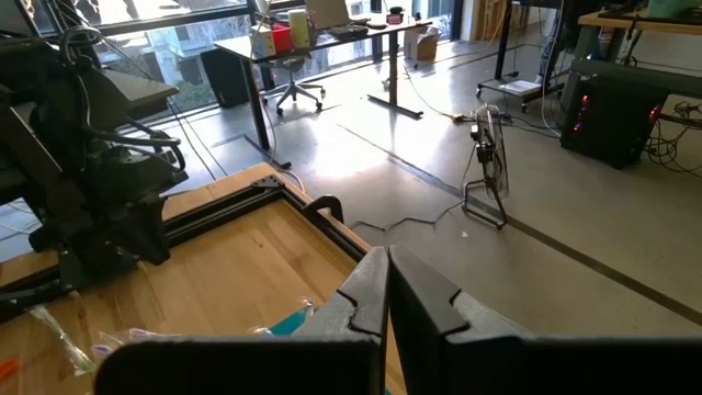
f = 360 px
depth reading for point (301, 128):
3.17 meters.
point (364, 176) range from camera:
2.49 meters.
point (658, 108) camera distance:
2.18 meters.
camera depth of point (661, 154):
2.41 meters.
nearer item, point (552, 42) vs point (581, 271):
Point (581, 271).
